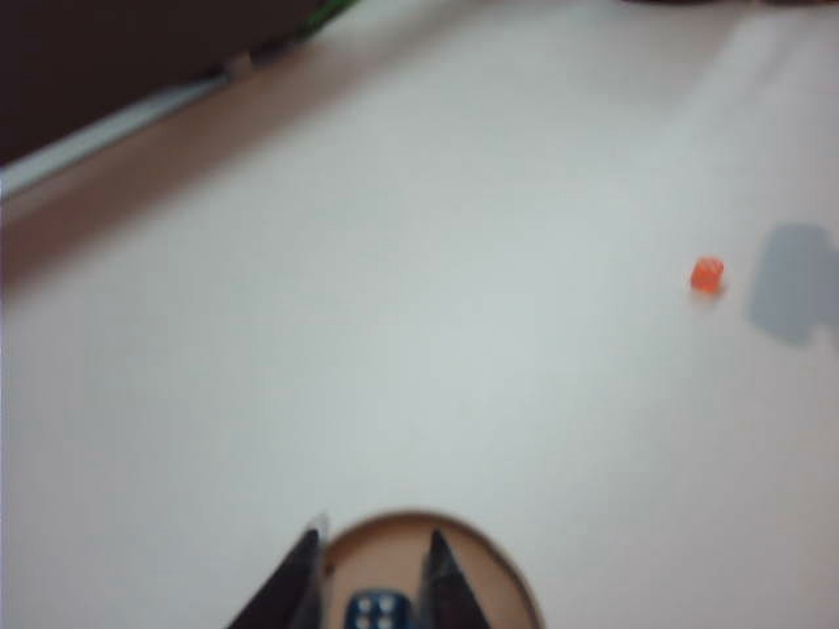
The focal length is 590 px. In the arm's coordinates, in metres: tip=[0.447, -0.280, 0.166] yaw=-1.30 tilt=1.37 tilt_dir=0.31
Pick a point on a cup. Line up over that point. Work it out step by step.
Cup: pixel (492, 561)
Going straight down, the gripper lands at: (397, 607)
Error right in the image ≈ 0.017 m
Error up in the image ≈ 0.011 m
Image right, in the arm's axes = (cos(yaw), sin(yaw)) = (cos(-1.30), sin(-1.30)) = (0.267, -0.964)
Image up, in the arm's axes = (-sin(yaw), cos(yaw)) = (0.964, 0.267)
Move = error right × image right + error up × image up = 0.017 × (0.267, -0.964) + 0.011 × (0.964, 0.267) = (0.015, -0.013) m
Goal = tip + move = (0.447, -0.280) + (0.015, -0.013) = (0.462, -0.293) m
Length of the move = √(0.015² + (-0.013)²) = 0.01985 m
Lined up to begin with (within 0.02 m)? 0.01985 < 0.02, so yes
